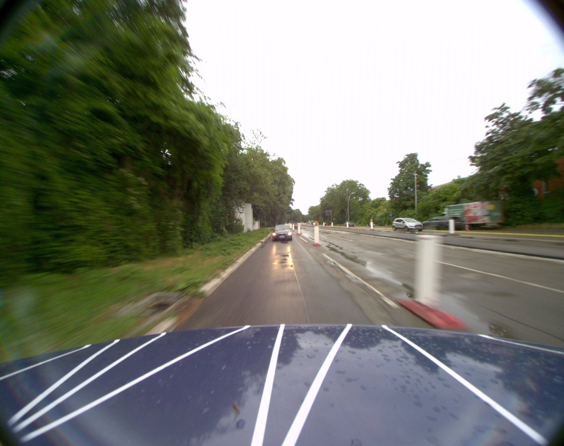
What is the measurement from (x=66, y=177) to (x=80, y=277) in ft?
8.63

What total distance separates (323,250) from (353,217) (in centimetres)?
6649

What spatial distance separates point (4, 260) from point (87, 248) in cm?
138

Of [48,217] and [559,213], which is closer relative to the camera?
[48,217]

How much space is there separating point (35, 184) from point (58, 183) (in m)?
0.40

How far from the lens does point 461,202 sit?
27472mm

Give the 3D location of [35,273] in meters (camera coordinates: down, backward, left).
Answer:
(1.16, -4.80, 6.00)

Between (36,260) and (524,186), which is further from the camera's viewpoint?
(524,186)

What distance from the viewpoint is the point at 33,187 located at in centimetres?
463

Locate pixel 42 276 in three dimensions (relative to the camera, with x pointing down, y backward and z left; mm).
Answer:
(1261, -4888, 5946)

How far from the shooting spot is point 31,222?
4800 mm

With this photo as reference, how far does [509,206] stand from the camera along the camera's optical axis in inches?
769

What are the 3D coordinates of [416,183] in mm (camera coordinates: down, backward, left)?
(-7752, -36697, -24790)

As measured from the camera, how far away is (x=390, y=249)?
11.6 meters

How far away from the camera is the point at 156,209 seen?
8.08 m

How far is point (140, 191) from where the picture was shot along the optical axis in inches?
248

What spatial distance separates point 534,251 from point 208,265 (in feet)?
45.7

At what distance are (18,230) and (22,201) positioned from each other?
625 mm

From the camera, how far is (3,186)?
3764mm

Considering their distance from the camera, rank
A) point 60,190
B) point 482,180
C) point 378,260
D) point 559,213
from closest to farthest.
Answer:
point 60,190
point 378,260
point 559,213
point 482,180

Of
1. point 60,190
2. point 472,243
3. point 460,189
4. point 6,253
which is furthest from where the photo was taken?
point 460,189

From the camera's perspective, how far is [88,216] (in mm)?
5328

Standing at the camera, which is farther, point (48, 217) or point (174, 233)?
point (174, 233)
